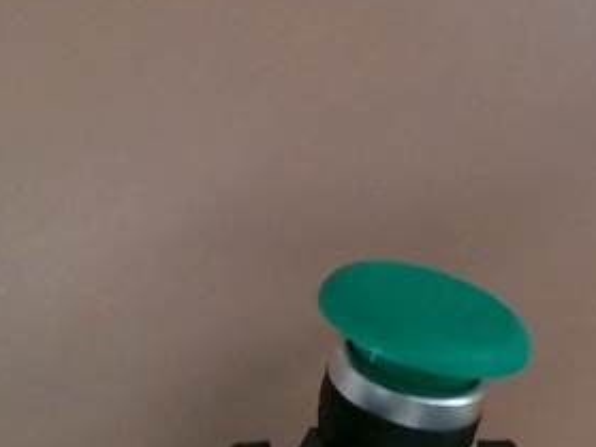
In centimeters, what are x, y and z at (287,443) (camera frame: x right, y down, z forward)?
(-0.3, 9.4, 36.2)

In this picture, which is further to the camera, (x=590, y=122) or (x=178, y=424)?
(x=178, y=424)

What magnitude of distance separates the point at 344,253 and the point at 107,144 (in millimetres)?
109

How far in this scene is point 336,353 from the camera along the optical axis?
0.150 m

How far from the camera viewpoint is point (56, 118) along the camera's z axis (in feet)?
1.192

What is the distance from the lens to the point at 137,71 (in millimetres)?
353

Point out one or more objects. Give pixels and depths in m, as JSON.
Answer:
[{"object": "green mushroom-cap push button", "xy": [415, 358], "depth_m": 0.139}]

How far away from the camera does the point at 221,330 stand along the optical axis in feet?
1.185

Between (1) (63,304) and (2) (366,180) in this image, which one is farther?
(1) (63,304)

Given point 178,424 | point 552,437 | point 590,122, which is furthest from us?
point 178,424

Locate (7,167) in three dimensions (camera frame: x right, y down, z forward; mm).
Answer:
(-121, -24, 371)

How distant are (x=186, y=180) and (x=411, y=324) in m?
0.222

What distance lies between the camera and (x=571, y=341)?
0.329 m

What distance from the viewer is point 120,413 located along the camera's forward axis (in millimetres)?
376

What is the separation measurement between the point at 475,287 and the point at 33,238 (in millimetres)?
258

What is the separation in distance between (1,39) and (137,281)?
11.6cm

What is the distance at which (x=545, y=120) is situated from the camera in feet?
1.045

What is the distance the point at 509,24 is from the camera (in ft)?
1.038
